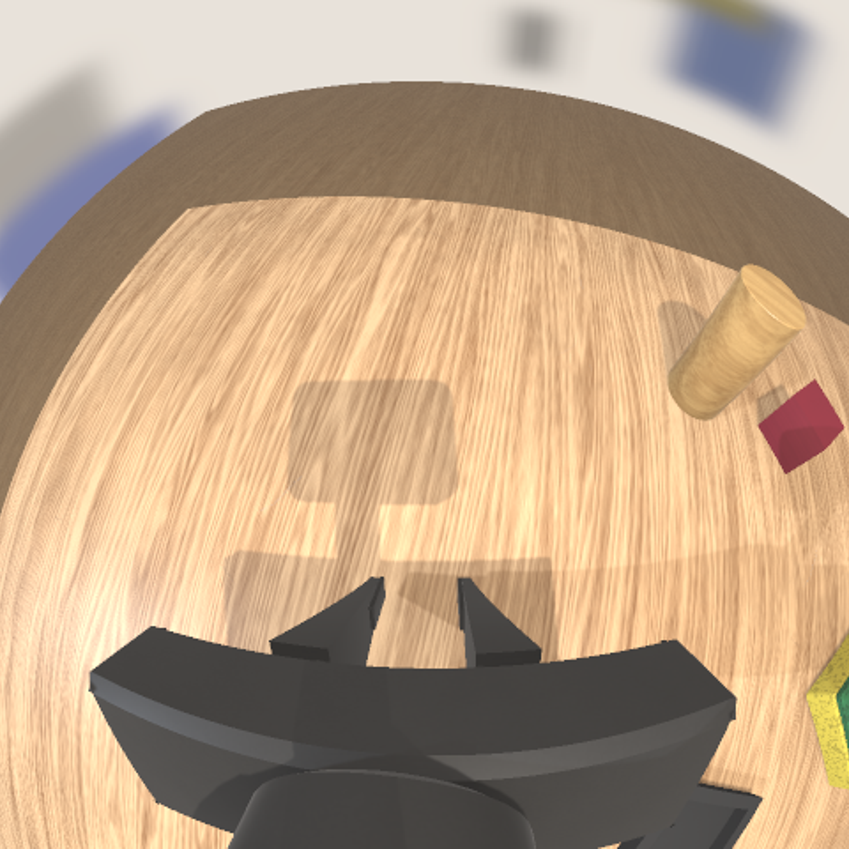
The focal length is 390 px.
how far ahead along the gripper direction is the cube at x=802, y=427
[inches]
0.4 in in the pointing direction.
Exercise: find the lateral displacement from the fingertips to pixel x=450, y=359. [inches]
For pixel x=450, y=359: 0.5 in to the right.
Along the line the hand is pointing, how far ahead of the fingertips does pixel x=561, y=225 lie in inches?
Approx. 5.4 in.
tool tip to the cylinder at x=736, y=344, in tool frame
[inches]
Move the gripper 5.8 in to the right, 4.1 in up and 0.1 in back.
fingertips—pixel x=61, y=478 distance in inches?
About 10.4 in from pixel x=61, y=478.
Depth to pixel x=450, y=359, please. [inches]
Maybe 8.4 in.
